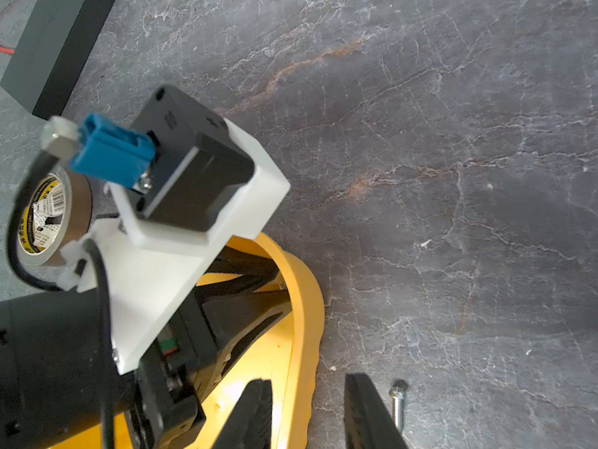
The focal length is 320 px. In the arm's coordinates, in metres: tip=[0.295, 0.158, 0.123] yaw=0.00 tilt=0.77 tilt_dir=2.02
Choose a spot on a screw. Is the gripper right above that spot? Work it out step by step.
Screw: at (399, 388)
Where the gripper would land: (381, 349)
Offset right in the image ≈ 0.010 m
Offset up in the image ≈ -0.019 m
Image right, in the arm's axes = (cos(yaw), sin(yaw)) = (cos(0.00), sin(0.00)) = (1.000, 0.000)
Image up, in the arm's axes = (-sin(yaw), cos(yaw)) = (0.000, 1.000)
Move = offset right × image right + offset up × image up = 0.010 × (1.000, 0.000) + (-0.019) × (0.000, 1.000) = (0.010, -0.019) m
Goal = tip + move = (0.295, 0.158) + (0.010, -0.019) = (0.305, 0.139) m
Distance to move = √(0.010² + (-0.019)²) = 0.021 m
Lined up (within 0.02 m)? 0.021 ≥ 0.02, so no
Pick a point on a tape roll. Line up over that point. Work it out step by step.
Tape roll: at (58, 210)
Where the gripper would land: (381, 349)
Offset right in the image ≈ -0.327 m
Offset up in the image ≈ 0.108 m
Image right, in the arm's axes = (cos(yaw), sin(yaw)) = (cos(0.00), sin(0.00)) = (1.000, 0.000)
Image up, in the arm's axes = (-sin(yaw), cos(yaw)) = (0.000, 1.000)
Move = offset right × image right + offset up × image up = -0.327 × (1.000, 0.000) + 0.108 × (0.000, 1.000) = (-0.327, 0.108) m
Goal = tip + move = (0.295, 0.158) + (-0.327, 0.108) = (-0.032, 0.266) m
Distance to move = √((-0.327)² + 0.108²) = 0.344 m
Lined up already (within 0.02 m)? 0.344 ≥ 0.02, so no
